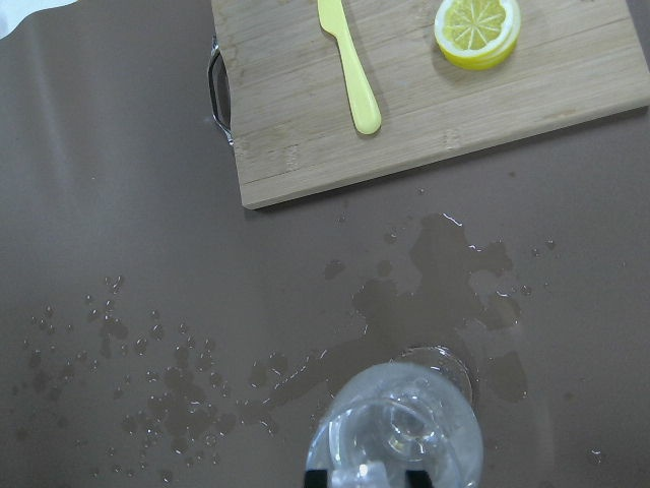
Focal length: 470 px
Q: Quick one: depth of point <172, 378>?
A: Approximately 17.1 inches
Q: Is the distance from the camera to point <546, 145> smaller than the distance from the camera to point <50, 268>? Return a boolean.
A: True
Q: So how far is the spot at <367, 472> from point <546, 145>?
A: Approximately 11.7 inches
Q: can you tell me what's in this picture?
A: a wooden cutting board with a yellow-green knife and cut lemon sits on a brown surface splashed with water, with a clear container close to the camera.
Q: Let me know the depth of the spot at <367, 472>.
A: Approximately 6.7 inches
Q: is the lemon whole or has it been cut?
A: it's been cut
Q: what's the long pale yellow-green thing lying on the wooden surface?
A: a small knife
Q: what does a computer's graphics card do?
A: it handles the calculations needed to draw images and video on the screen.
